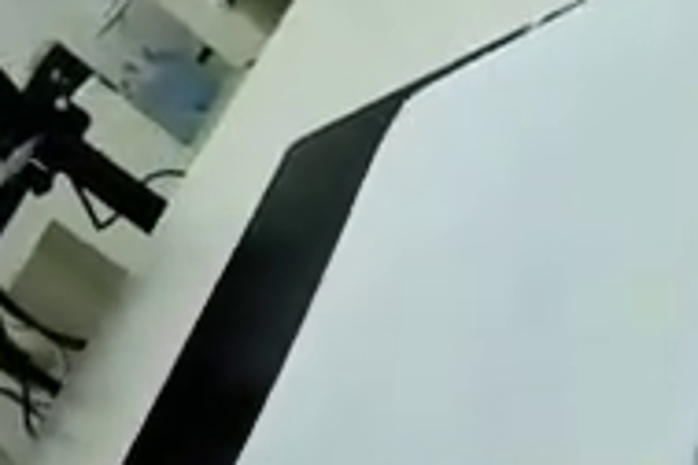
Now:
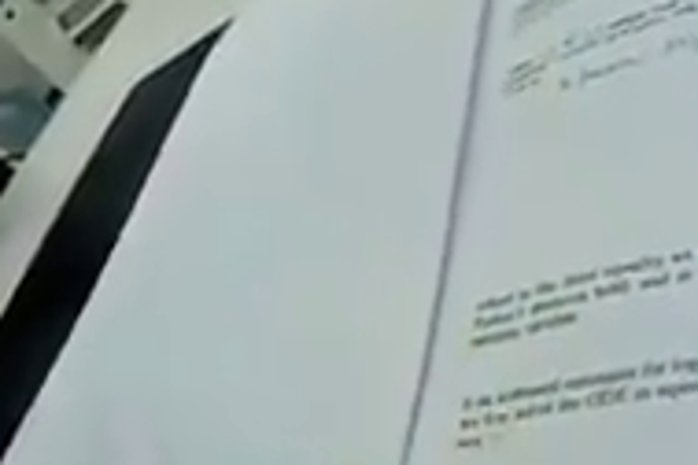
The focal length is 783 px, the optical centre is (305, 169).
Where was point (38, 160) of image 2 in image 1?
[195, 195]
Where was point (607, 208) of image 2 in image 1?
out of view
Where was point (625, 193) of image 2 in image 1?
out of view
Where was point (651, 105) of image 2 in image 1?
out of view
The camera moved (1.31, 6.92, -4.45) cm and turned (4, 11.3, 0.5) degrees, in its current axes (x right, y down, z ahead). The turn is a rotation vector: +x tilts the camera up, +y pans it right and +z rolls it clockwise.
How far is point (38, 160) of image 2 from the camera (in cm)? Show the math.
In image 1: (195, 195)
Lens distortion: too large to triangulate
Estimated depth ~ 56.9 cm
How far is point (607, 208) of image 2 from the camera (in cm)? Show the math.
In image 1: out of view, so can't triangulate
Estimated depth ~ 13.4 cm
